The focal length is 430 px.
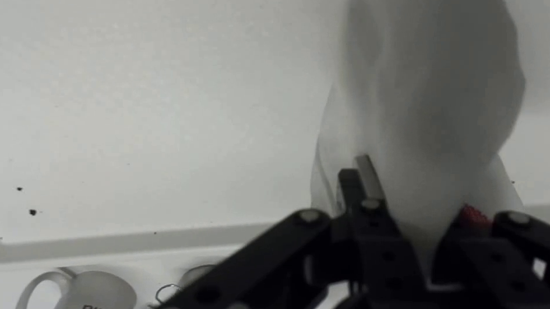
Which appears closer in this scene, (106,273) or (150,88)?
(150,88)

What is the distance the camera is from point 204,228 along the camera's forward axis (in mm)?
466

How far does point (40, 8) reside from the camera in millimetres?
340

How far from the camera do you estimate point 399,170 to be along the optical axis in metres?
0.134

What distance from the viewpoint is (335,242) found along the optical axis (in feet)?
0.392

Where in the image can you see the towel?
(441, 80)

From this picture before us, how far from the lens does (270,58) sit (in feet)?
1.171

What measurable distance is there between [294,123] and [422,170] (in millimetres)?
265

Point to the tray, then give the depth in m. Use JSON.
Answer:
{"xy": [161, 75], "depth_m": 0.369}

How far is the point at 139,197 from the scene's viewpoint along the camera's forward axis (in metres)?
0.444

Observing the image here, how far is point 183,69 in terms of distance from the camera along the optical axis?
0.365m

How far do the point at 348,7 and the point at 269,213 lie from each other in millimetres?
227

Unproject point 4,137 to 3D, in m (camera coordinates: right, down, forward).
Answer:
(-0.248, -0.016, 0.410)

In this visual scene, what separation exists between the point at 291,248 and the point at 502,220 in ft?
0.206

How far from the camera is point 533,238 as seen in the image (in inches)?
4.37

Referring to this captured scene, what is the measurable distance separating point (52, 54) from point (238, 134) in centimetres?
16.5

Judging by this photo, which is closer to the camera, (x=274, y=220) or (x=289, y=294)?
(x=289, y=294)

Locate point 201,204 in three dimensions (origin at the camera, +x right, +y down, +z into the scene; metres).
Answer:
(-0.075, 0.051, 0.447)

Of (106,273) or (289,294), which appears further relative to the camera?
(106,273)
